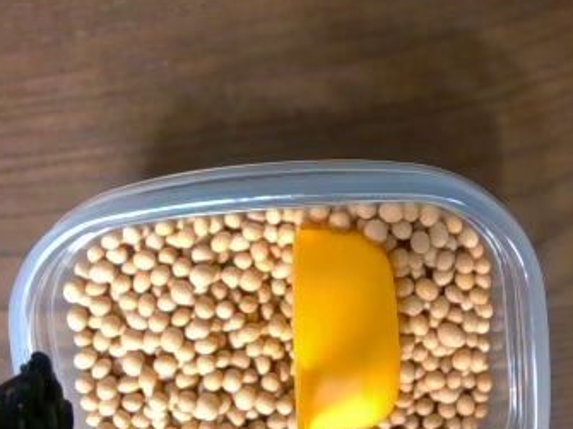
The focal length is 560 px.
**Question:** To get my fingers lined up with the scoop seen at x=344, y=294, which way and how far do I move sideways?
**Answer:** Right: 0.2in

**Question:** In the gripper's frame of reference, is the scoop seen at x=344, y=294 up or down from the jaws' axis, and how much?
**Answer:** Down: 0.9in

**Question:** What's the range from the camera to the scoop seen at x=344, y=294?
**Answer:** 6.5in

